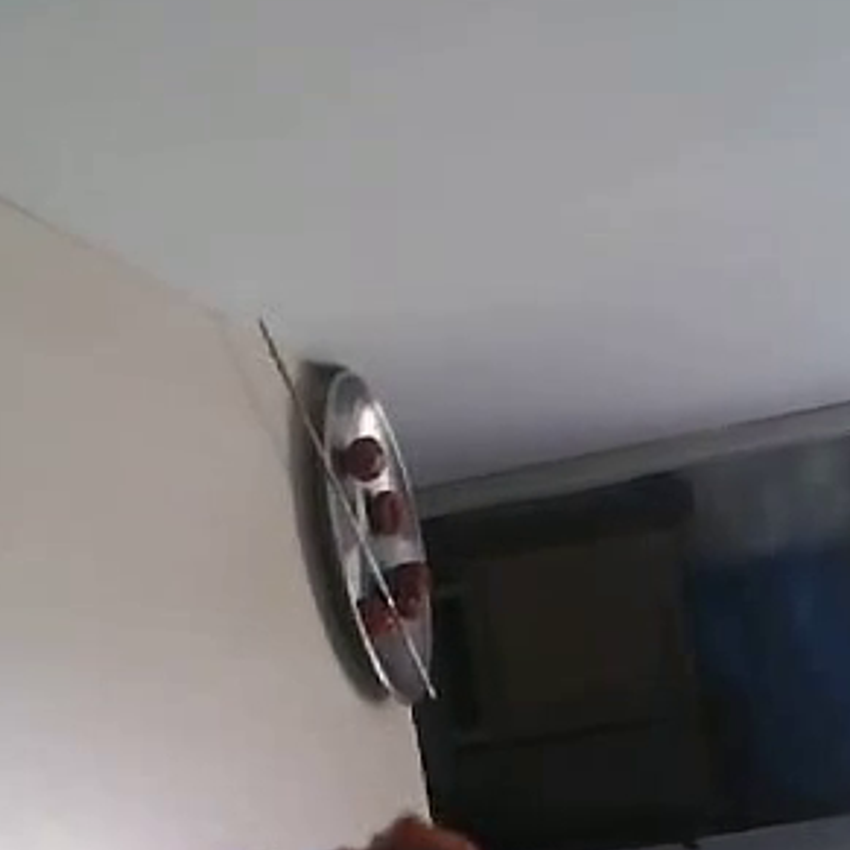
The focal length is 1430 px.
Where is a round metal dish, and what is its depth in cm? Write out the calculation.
Pixel: (354, 419)
Opposite edges: (342, 371), (408, 701)
Apparent span = √((408 − 342)² + (701 − 371)²) = 337 px
True span ≈ 20.0 cm
Depth = focal length × true span / apparent span = 1430 × 20.0 / 337 = 84.9 cm
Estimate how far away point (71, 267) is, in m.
0.54
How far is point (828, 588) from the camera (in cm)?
334.8
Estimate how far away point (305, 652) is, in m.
0.72
